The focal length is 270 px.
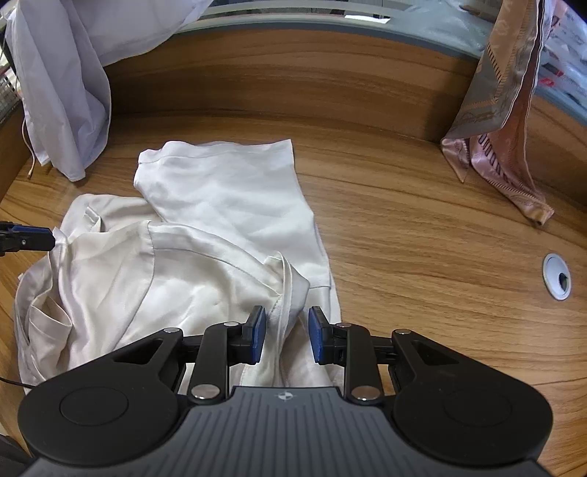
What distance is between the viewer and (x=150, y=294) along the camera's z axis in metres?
0.220

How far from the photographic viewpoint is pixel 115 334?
207mm

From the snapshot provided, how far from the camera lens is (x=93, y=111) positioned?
0.982 feet

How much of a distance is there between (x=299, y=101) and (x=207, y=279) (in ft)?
0.754

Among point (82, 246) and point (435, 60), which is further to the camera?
point (82, 246)

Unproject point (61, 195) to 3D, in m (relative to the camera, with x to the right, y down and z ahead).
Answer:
(-0.348, -0.100, 0.330)

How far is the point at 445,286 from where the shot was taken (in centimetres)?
21.6

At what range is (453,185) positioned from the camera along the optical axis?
0.259 m

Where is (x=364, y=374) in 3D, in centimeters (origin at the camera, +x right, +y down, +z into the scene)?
(2.2, 3.1, 6.7)

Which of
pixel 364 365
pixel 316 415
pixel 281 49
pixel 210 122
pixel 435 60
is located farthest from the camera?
pixel 210 122

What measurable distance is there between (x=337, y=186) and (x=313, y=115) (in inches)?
4.28

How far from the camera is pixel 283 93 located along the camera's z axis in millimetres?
285

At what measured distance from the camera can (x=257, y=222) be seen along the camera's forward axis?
24.1 cm

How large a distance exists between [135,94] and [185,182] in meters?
0.244

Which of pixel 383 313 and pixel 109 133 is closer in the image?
pixel 383 313

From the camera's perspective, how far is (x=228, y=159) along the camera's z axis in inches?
10.40

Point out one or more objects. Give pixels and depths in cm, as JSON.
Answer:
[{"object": "wooden desk", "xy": [422, 228], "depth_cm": 24.2}, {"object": "raised back panel", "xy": [294, 73], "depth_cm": 25.8}]

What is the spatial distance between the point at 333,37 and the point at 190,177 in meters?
0.201
